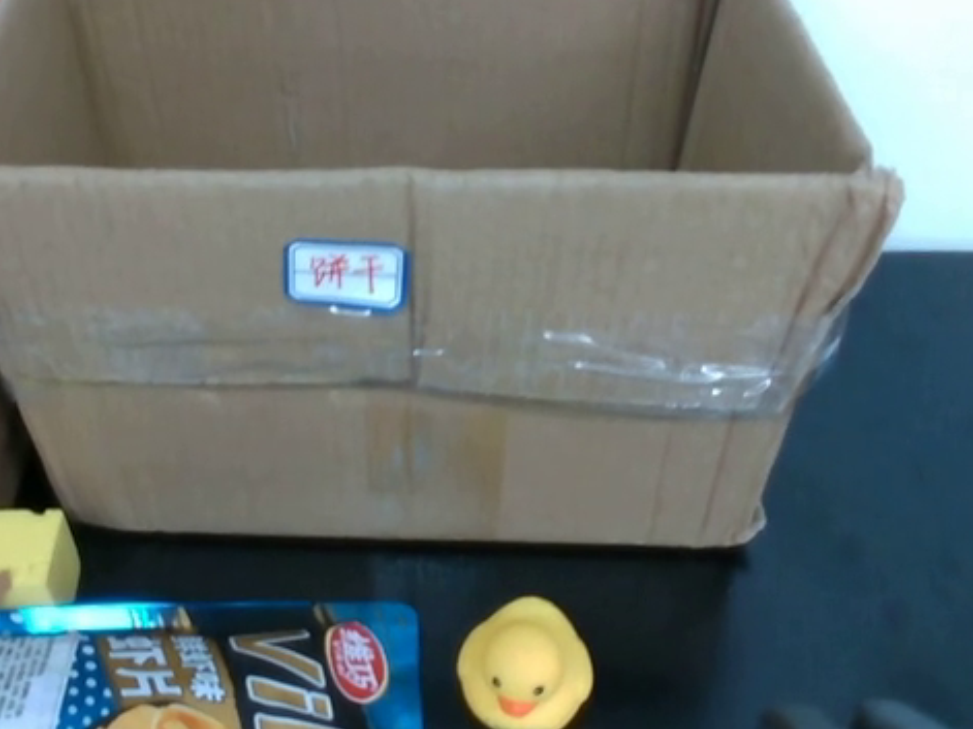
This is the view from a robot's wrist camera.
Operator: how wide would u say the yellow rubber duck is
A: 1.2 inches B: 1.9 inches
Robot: B
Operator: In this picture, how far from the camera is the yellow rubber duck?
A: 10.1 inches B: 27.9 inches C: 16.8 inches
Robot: C
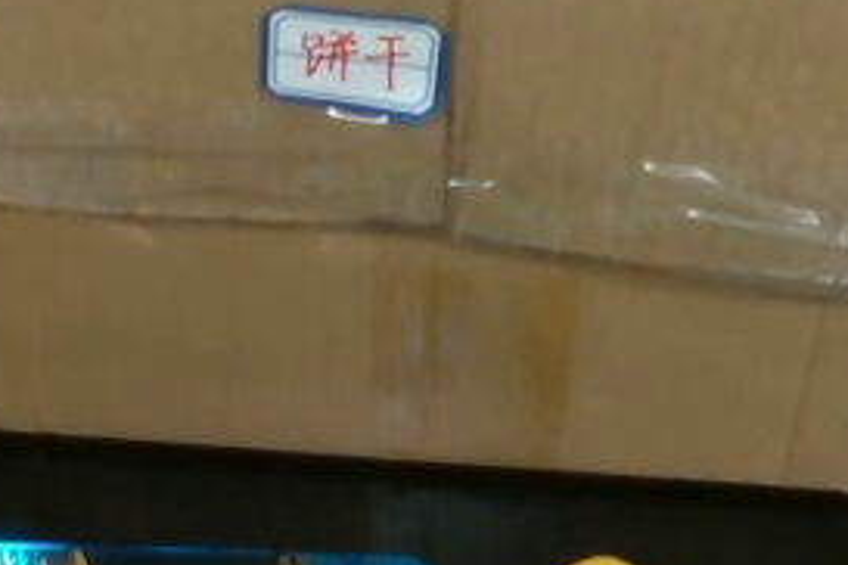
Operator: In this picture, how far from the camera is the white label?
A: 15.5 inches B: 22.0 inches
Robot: A
